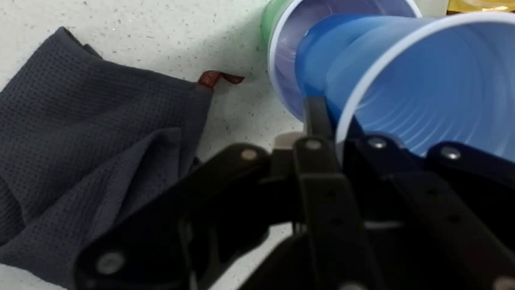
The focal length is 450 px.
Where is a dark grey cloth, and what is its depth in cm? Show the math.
Pixel: (91, 125)
Endpoints: (32, 272), (118, 65)
Size in pixels = √((118 - 32)² + (272 - 65)²) = 224 px
True size ≈ 17.4 cm
Depth = focal length · true size / size in pixels = 450 · 17.4 / 224 = 35.0 cm
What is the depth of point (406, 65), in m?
0.23
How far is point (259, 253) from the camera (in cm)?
12.1
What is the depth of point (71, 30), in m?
0.35
